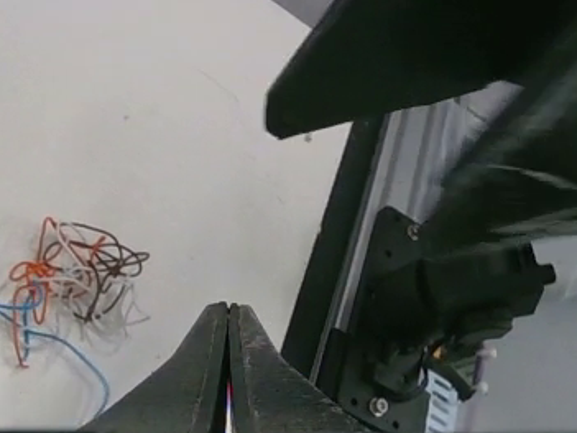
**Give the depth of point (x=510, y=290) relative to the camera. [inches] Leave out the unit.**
16.6

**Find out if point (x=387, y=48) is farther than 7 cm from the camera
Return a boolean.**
true

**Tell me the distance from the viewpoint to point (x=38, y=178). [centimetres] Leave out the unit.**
42.8

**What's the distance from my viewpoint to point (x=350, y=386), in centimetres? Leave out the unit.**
48.2

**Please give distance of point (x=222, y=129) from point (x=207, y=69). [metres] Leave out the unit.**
0.059

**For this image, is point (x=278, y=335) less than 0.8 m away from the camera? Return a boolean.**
true

